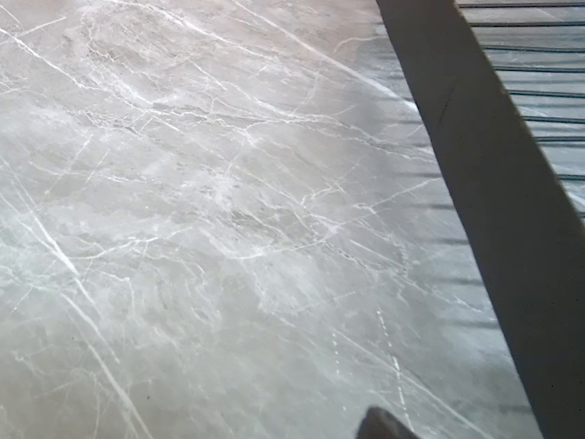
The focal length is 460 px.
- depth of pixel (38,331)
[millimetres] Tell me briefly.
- 170 millimetres or so.
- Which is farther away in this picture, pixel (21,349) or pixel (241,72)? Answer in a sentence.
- The farther one is pixel (241,72).
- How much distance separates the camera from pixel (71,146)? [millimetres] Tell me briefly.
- 228 millimetres from the camera.
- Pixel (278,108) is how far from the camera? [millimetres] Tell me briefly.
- About 268 millimetres from the camera.
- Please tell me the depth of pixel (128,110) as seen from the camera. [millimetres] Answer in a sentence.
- It's 250 millimetres away.
